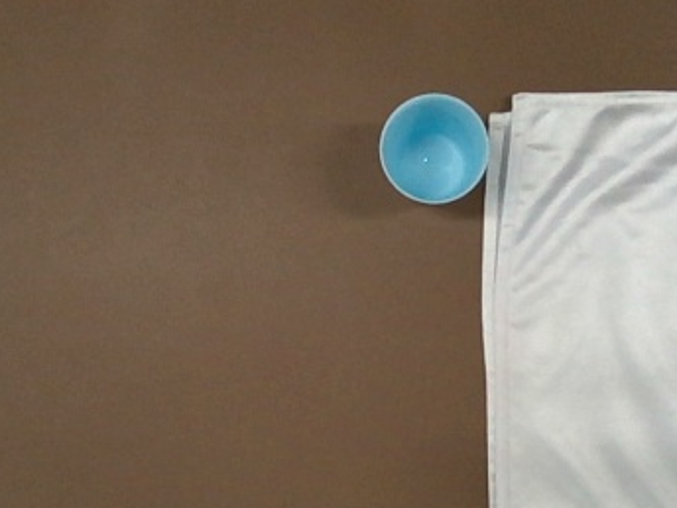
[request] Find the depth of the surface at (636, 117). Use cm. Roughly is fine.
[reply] 60
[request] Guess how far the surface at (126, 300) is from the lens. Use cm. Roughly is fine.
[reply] 64
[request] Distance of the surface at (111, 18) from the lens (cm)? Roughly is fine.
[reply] 65
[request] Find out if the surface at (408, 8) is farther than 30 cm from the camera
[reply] yes
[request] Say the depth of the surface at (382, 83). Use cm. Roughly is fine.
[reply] 63
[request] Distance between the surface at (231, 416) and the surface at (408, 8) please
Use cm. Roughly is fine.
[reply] 36
